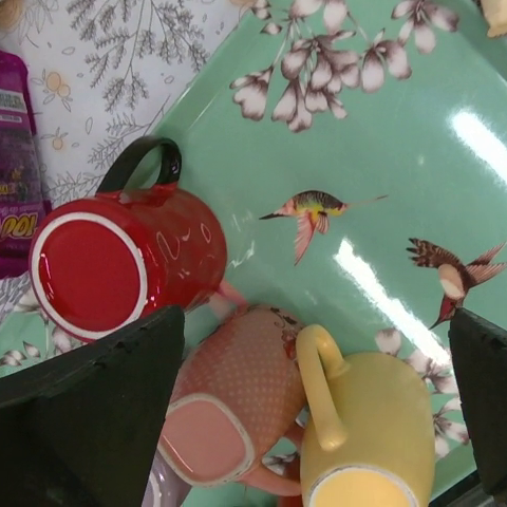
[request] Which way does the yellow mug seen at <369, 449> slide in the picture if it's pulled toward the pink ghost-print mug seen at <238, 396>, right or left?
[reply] Left
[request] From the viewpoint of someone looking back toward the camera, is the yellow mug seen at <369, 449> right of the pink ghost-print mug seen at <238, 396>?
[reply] No
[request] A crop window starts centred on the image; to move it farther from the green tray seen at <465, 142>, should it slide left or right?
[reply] Left
